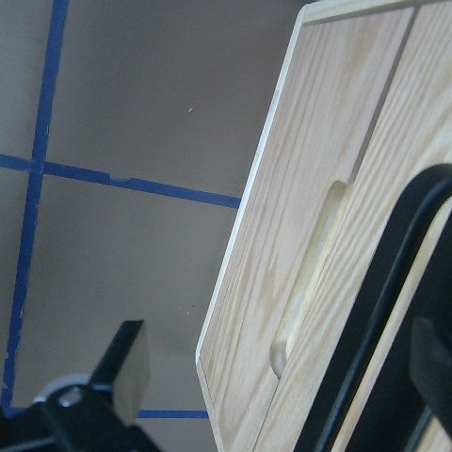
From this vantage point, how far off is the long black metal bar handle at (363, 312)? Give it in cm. 14.6 centimeters.
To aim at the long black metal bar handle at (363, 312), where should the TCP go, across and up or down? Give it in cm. Right 2.8 centimeters / up 1.2 centimeters.
